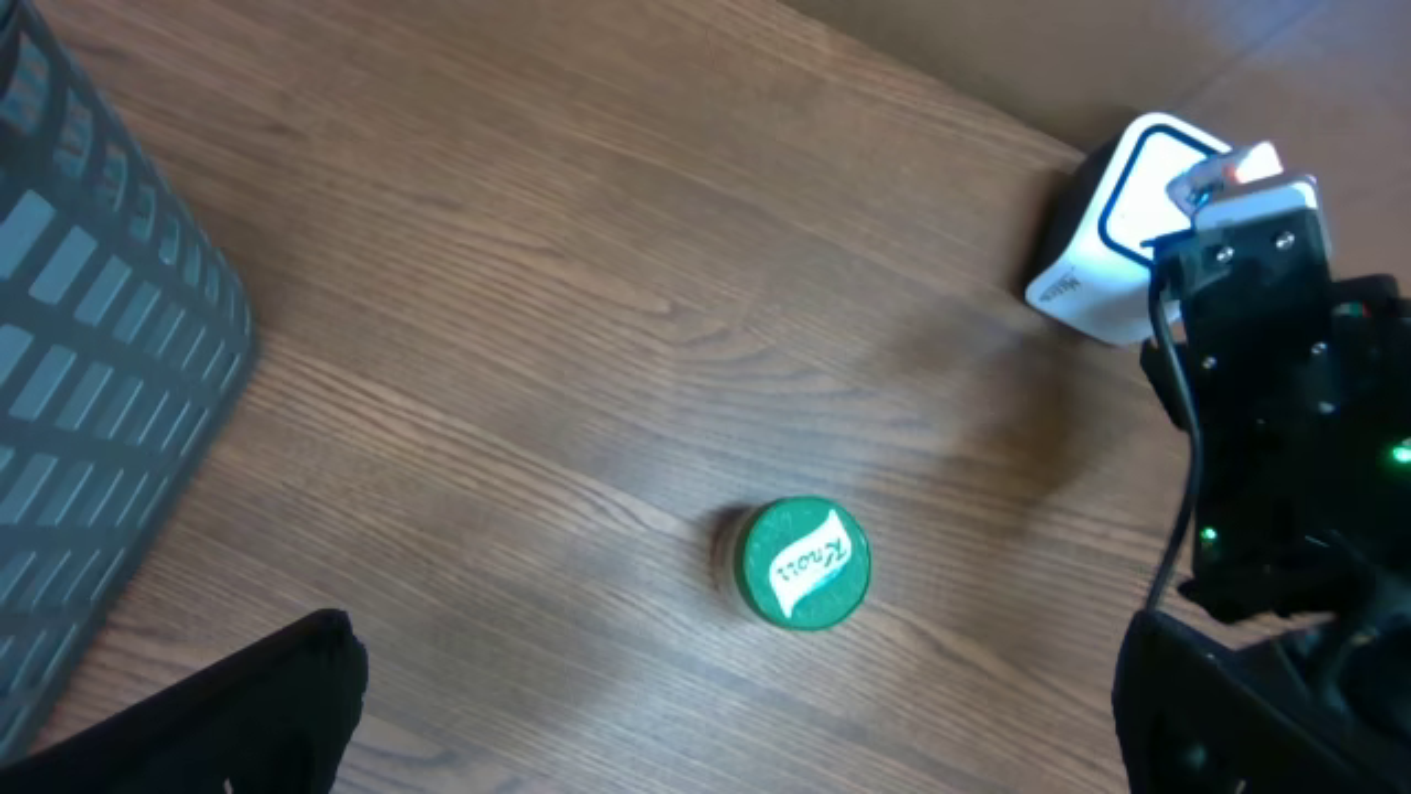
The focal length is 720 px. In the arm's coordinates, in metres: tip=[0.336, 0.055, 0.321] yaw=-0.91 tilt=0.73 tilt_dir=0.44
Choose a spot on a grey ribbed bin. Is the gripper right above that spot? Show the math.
Grey ribbed bin: pixel (124, 309)
Going straight down, the gripper lands at: (592, 598)
Gap right in the picture ≈ -0.180 m
Gap up in the picture ≈ 0.102 m
Picture right, in the arm's axes = (cos(yaw), sin(yaw)) = (cos(-0.91), sin(-0.91)) = (0.614, -0.790)
Picture up, in the arm's axes = (-sin(yaw), cos(yaw)) = (0.790, 0.614)
Move = gap right · picture right + gap up · picture up = -0.180 · (0.614, -0.790) + 0.102 · (0.790, 0.614) = (-0.030, 0.205) m
Target = tip + move = (0.336, 0.055) + (-0.030, 0.205) = (0.306, 0.260) m
Length of the move = √((-0.030)² + 0.205²) = 0.207 m
Lined up (within 0.02 m)? 0.207 ≥ 0.02, so no
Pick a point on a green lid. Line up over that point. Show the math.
Green lid: pixel (801, 548)
Going straight down, the gripper lands at: (592, 598)
Gap right in the picture ≈ 0.096 m
Gap up in the picture ≈ 0.026 m
Picture right, in the arm's axes = (cos(yaw), sin(yaw)) = (cos(-0.91), sin(-0.91)) = (0.614, -0.790)
Picture up, in the arm's axes = (-sin(yaw), cos(yaw)) = (0.790, 0.614)
Move = gap right · picture right + gap up · picture up = 0.096 · (0.614, -0.790) + 0.026 · (0.790, 0.614) = (0.079, -0.060) m
Target = tip + move = (0.336, 0.055) + (0.079, -0.060) = (0.415, -0.005) m
Length of the move = √(0.079² + (-0.060)²) = 0.099 m
Already lined up (within 0.02 m)? 0.099 ≥ 0.02, so no
